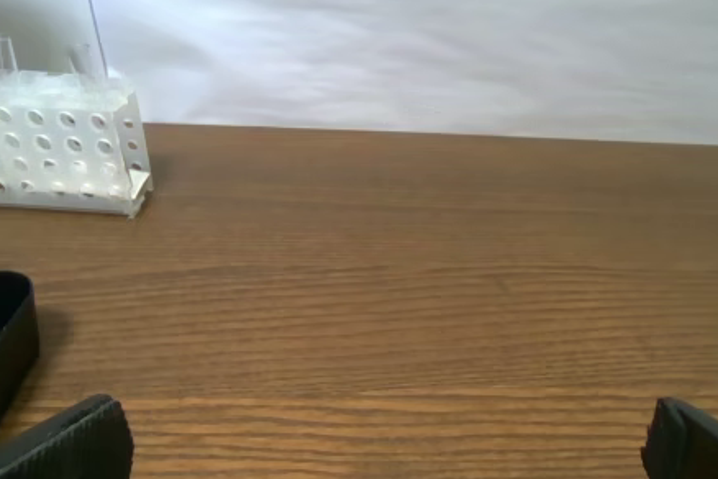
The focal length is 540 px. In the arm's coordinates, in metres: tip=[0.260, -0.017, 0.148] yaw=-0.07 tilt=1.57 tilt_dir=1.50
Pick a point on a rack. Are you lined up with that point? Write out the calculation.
Rack: pixel (12, 145)
Where the gripper would land if lowered straight down: below the image
Offset right in the image ~ -0.293 m
Offset up in the image ~ 0.290 m
Image right, in the arm's axes = (cos(yaw), sin(yaw)) = (cos(-0.07), sin(-0.07)) = (0.998, -0.070)
Image up, in the arm's axes = (-sin(yaw), cos(yaw)) = (0.070, 0.998)
Move = offset right * image right + offset up * image up = -0.293 * (0.998, -0.070) + 0.290 * (0.070, 0.998) = (-0.272, 0.310) m
Goal = tip + move = (0.260, -0.017) + (-0.272, 0.310) = (-0.012, 0.293) m
Length of the move = sqrt((-0.272)**2 + 0.310**2) = 0.412 m
Lined up (within 0.02 m)? 0.412 >= 0.02, so no
